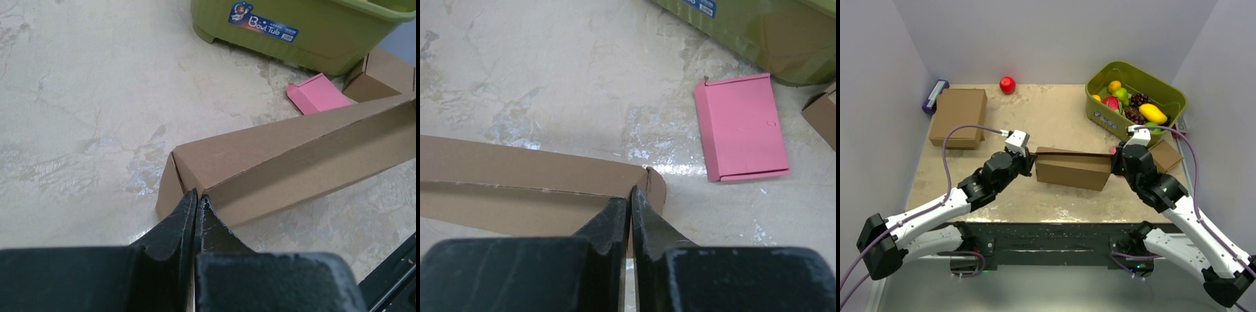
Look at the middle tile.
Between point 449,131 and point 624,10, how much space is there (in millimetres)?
343

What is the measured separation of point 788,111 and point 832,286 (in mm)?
372

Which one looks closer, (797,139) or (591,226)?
(591,226)

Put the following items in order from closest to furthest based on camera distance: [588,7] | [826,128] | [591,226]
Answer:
[591,226]
[826,128]
[588,7]

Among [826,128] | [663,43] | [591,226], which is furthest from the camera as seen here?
[663,43]

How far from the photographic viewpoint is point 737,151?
1.053 feet

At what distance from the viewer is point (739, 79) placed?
1.105 feet

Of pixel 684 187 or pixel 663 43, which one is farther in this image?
pixel 663 43

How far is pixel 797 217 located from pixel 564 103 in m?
0.352

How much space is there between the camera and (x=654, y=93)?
1.256 ft

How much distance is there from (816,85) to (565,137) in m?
0.349

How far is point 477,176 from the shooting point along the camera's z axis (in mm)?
198

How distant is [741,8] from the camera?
270 mm

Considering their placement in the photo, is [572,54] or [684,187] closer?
[684,187]

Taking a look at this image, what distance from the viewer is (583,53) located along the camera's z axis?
41.8cm

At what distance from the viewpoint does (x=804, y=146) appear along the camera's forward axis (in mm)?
332

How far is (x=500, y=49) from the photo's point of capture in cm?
45.0

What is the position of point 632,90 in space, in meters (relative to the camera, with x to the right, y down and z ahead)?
(0.007, -0.095, 0.390)

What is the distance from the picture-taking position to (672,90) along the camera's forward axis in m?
0.379

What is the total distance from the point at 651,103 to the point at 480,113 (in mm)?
276

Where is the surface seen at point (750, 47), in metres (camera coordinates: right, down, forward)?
(0.146, -0.129, 0.315)

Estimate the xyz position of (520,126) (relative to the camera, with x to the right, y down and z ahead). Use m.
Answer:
(-0.167, -0.044, 0.414)

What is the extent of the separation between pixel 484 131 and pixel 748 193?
0.402 m
